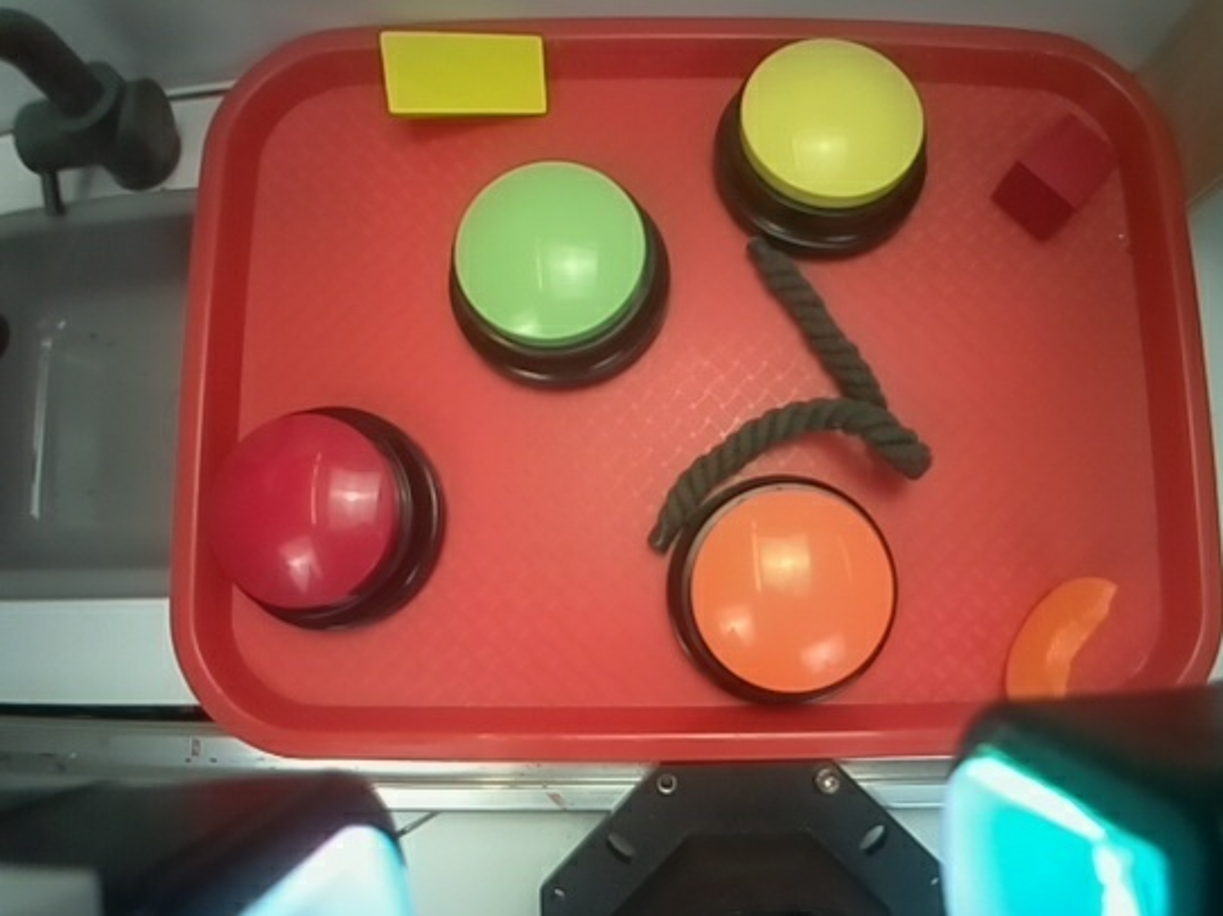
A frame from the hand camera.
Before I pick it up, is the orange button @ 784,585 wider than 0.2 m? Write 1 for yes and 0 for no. 0
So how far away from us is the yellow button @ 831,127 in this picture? ~0.273 m.
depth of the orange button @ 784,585 ~0.257 m.
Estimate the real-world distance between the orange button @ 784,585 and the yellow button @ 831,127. ~0.173 m.
